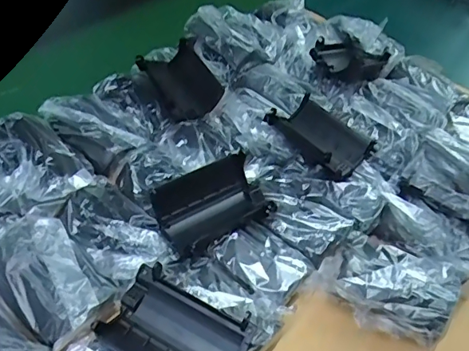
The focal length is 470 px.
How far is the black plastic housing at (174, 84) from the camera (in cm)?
37.6
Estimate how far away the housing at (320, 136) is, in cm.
34.7
